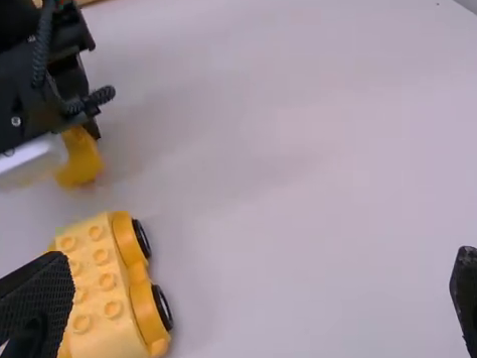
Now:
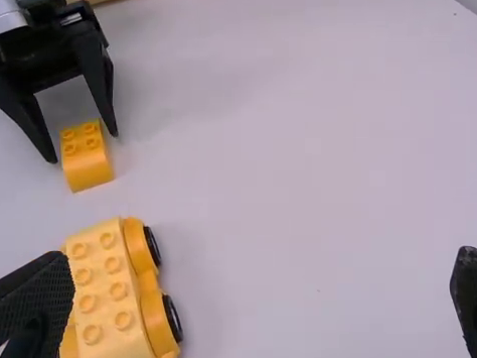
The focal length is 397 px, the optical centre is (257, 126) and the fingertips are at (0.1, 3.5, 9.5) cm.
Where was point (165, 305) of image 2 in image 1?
[154, 294]
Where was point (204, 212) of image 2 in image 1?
[193, 204]
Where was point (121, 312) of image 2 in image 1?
[111, 301]
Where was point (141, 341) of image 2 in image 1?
[131, 329]
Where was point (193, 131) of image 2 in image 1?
[181, 129]
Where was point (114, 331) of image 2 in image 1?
[103, 320]
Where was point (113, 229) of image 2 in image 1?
[101, 222]
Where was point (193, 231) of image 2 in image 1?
[182, 223]
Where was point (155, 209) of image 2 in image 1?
[144, 204]
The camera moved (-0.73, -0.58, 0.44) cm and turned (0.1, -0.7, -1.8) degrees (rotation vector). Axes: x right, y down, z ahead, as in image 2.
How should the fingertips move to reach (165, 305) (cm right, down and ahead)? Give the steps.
Match in image 1: (154, 294)
Lens distortion: small
Without the rotation = (154, 294) rotated by (-0.1, 0.7, 1.8) degrees = (154, 291)
Disparity in y = 291 - 305 = -14 px
Pixels from centre = 291 - 126 = 165 px
Depth = (focal length × move down - pixels from centre × move ahead) / disparity = (397 × (-0.58) - 165 × 0.44) / (-14) = (-230.26 - 72.6) / (-14) = -302.86 / (-14) = 21.6 cm
Right of the camera = (x - centre x) × depth / focal length = (165 - 257) × 21.6 / 397 = -5.0 cm
Down from the camera = (y - centre y) × depth / focal length = (305 - 126) × 21.6 / 397 = 9.7 cm
Offset = (right, down, depth) - fingertips = (-5.0, 9.7, 21.6) - (0.1, 3.5, 9.5) = (-5.1, 6.2, 12.1) cm
Would closing now pinch that exact spot? no
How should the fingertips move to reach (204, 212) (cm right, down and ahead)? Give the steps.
Match in image 1: (193, 204)
Lens distortion: small
Without the rotation = (193, 204) rotated by (-0.1, 0.7, 1.8) degrees = (196, 203)
Disparity in y = 203 - 212 = -9 px, too small to triangulate
Depth by eye ≈ 28.3 cm
Right of the camera = (x - centre x) × depth / focal length = (204 - 257) × 28.3 / 397 = -3.8 cm
Down from the camera = (y - centre y) × depth / focal length = (212 - 126) × 28.3 / 397 = 6.1 cm
Offset = (right, down, depth) - fingertips = (-3.8, 6.1, 28.3) - (0.1, 3.5, 9.5) = (-3.9, 2.6, 18.8) cm
Would closing now pinch that exact spot? no
